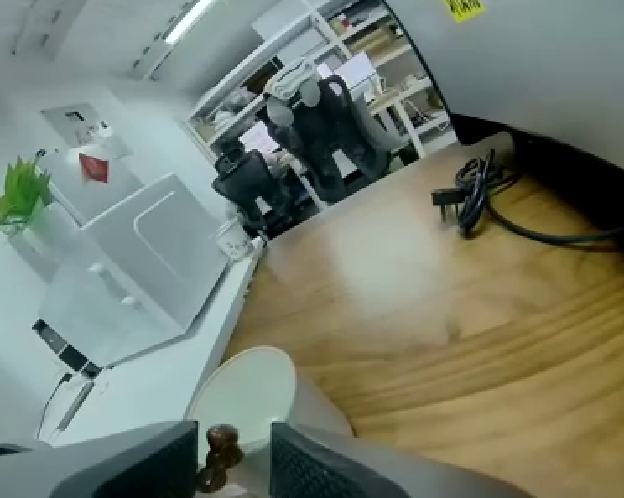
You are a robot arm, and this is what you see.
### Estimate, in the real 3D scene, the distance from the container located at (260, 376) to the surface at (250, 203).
about 231 cm

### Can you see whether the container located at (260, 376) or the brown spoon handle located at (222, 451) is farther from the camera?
the container

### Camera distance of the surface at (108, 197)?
about 92 cm

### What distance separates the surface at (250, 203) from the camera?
about 232 cm

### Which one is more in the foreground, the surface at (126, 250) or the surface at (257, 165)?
the surface at (126, 250)

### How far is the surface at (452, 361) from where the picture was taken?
about 18 cm

